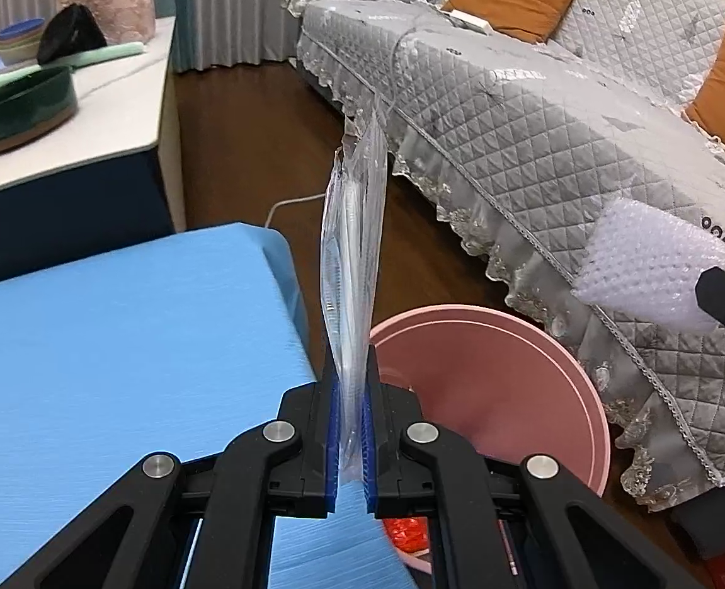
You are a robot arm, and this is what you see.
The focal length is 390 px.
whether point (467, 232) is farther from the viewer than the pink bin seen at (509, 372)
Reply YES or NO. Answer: YES
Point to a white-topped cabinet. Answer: (113, 101)
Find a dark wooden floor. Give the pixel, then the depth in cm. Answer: (239, 152), 108.9 centimetres
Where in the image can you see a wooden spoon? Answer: not found
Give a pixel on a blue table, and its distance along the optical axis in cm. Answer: (56, 372), 22.5 centimetres
